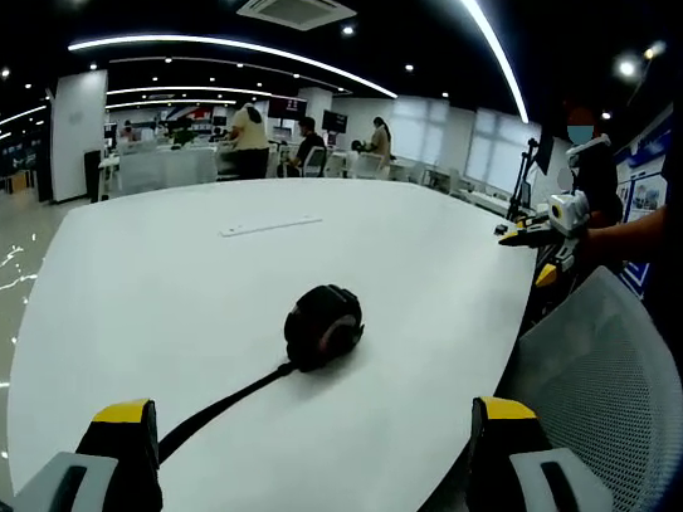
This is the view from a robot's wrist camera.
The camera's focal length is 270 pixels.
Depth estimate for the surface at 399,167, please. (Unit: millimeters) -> 4765 mm.
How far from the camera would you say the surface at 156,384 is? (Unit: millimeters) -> 205 mm.
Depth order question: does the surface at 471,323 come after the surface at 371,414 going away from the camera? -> Yes.
